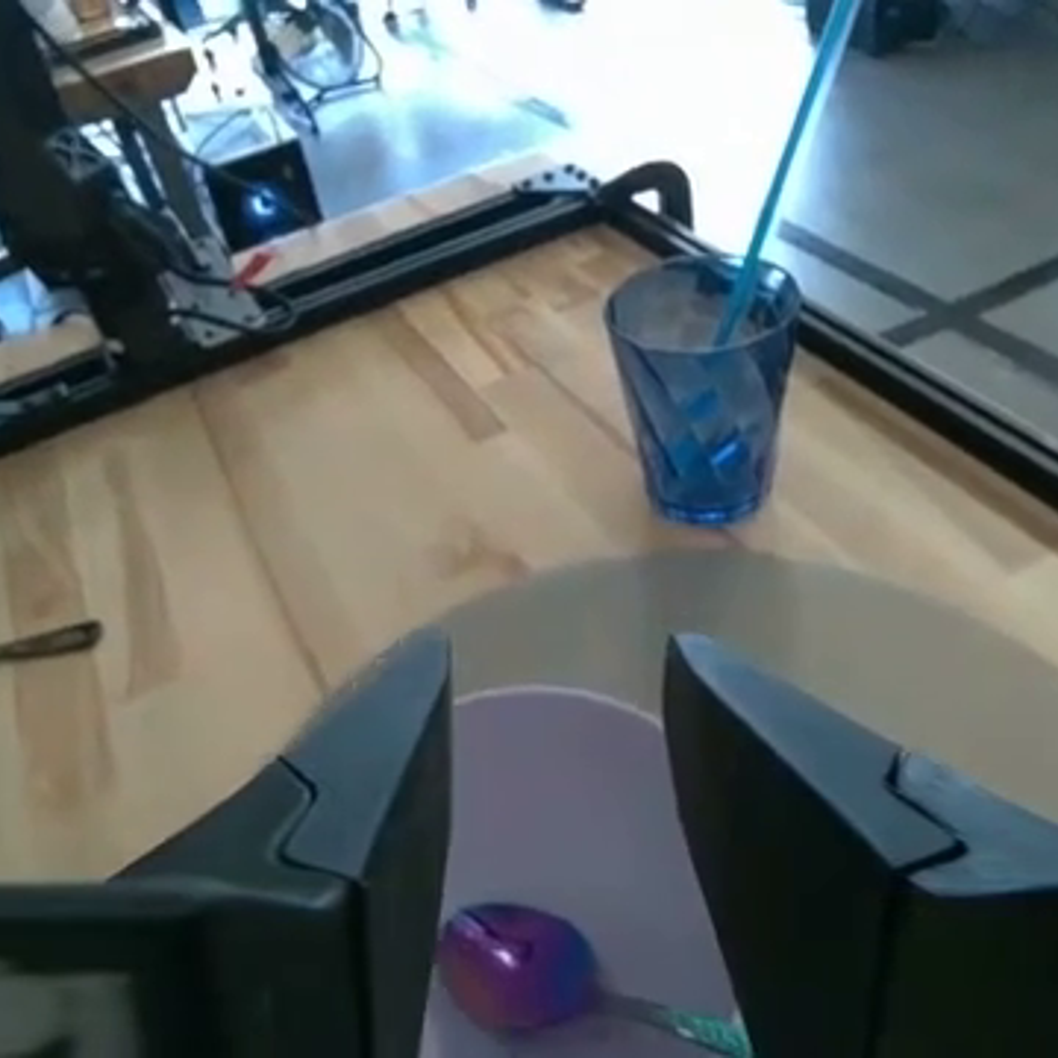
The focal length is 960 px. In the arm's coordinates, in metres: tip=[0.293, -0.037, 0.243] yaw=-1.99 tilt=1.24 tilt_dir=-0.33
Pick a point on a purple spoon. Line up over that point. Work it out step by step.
Purple spoon: at (509, 956)
Spot straight below the gripper: below the image
Error right in the image ≈ -0.054 m
Error up in the image ≈ 0.073 m
Image right, in the arm's axes = (cos(yaw), sin(yaw)) = (cos(-1.99), sin(-1.99)) = (-0.407, -0.913)
Image up, in the arm's axes = (-sin(yaw), cos(yaw)) = (0.913, -0.407)
Move = error right × image right + error up × image up = -0.054 × (-0.407, -0.913) + 0.073 × (0.913, -0.407) = (0.089, 0.020) m
Goal = tip + move = (0.293, -0.037) + (0.089, 0.020) = (0.382, -0.017) m
Length of the move = √(0.089² + 0.020²) = 0.091 m
Lined up to begin with (within 0.02 m)? 0.091 ≥ 0.02, so no
